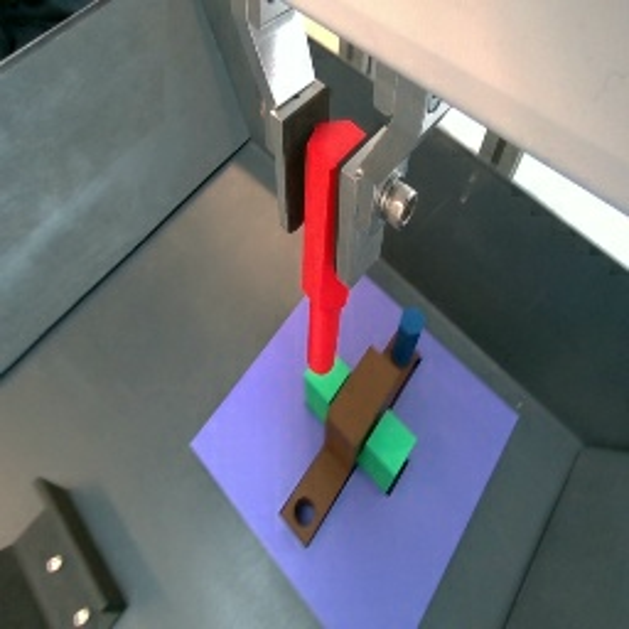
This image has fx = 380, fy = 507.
What's the distance to point x=492, y=52 from the camera position?
[a] 6 cm [b] 4 cm [c] 3 cm
a
Estimate how far from the lens point x=426, y=554 is.
[a] 33 cm [b] 78 cm [c] 51 cm
a
depth check: point x=517, y=342 beyond point x=389, y=436?
[a] Yes [b] No
a
From the camera, how far is point x=288, y=156?
[a] 14 cm [b] 9 cm
a
how much further back is point x=20, y=205 compared to point x=576, y=335
[a] 4 cm [b] 35 cm [c] 8 cm [d] 17 cm
c
